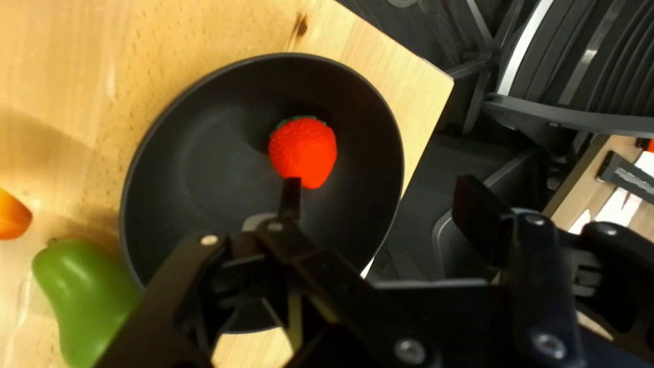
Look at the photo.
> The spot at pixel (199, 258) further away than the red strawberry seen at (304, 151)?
no
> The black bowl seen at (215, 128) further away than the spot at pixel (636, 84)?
no
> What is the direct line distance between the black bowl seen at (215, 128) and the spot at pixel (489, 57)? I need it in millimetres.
I get 1420 millimetres.
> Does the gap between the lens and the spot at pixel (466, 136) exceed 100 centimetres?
yes
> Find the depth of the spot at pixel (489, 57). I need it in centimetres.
Estimated at 140.6 centimetres.
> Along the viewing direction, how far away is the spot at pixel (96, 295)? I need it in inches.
Roughly 8.0 inches.
